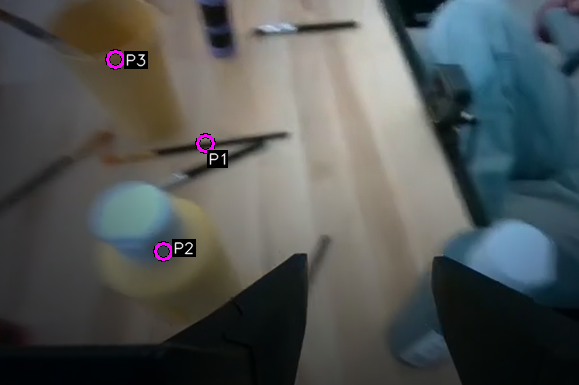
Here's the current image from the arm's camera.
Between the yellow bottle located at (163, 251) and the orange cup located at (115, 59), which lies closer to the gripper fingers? the yellow bottle
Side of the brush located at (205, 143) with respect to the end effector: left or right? left
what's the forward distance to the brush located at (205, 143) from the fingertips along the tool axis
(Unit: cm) about 25.7cm
